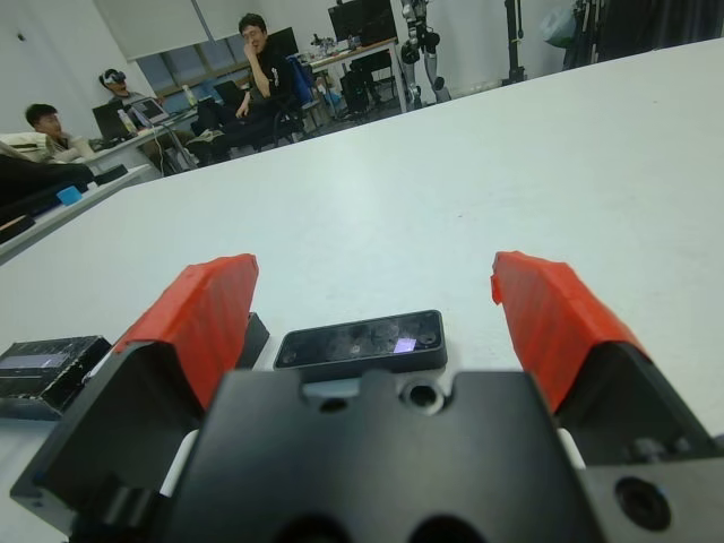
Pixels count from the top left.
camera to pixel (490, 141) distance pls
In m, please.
0.361 meters

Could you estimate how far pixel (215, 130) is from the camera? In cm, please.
215.5 centimeters

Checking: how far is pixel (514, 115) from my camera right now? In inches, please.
16.1 inches

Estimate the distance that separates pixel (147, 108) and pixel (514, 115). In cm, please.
280.5 centimeters

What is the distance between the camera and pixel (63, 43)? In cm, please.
252.7 centimeters

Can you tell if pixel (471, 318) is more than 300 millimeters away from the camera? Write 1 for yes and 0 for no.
0

